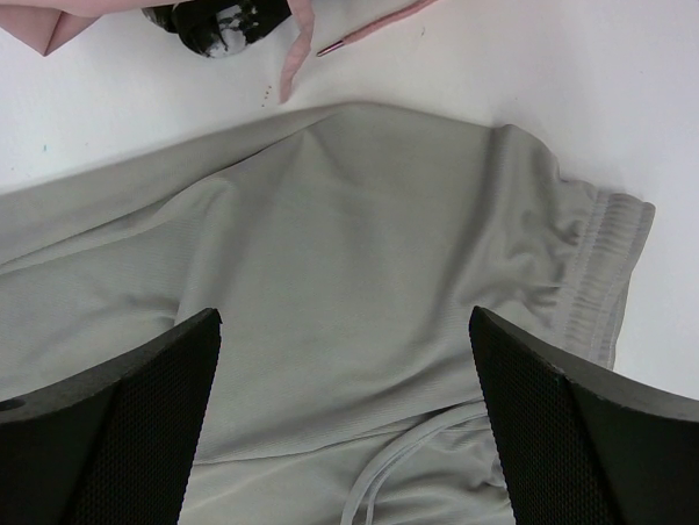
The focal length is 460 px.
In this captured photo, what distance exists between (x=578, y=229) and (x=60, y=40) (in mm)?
286

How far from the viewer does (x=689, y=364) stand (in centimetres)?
30.5

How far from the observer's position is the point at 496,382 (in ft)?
0.413

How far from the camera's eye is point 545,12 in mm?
287

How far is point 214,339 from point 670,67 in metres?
0.332

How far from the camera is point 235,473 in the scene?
0.933 ft

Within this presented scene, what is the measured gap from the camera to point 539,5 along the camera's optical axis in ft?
0.942

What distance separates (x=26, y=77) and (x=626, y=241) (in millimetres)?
381

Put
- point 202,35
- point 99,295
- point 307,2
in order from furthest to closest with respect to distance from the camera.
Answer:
1. point 99,295
2. point 202,35
3. point 307,2

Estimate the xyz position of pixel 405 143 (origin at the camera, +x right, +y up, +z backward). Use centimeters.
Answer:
(3.5, 7.5, -28.4)

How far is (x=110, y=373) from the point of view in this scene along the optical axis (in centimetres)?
9.3

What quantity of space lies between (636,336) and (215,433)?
0.927 ft

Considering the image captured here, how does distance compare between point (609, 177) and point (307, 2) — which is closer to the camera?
point (307, 2)

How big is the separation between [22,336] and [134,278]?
3.03 inches

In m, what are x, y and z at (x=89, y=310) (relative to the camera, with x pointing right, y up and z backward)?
(-0.160, -0.030, -0.278)

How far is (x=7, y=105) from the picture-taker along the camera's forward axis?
0.886 ft

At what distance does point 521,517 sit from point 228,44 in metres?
0.274

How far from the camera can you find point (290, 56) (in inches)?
9.46

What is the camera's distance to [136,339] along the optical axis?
0.281 meters

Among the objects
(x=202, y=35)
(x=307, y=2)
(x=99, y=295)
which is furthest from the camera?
(x=99, y=295)

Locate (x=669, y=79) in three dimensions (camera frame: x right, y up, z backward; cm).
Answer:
(21.1, 12.1, -29.5)

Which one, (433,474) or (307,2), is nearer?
(307,2)

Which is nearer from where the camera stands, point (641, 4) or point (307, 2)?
point (307, 2)
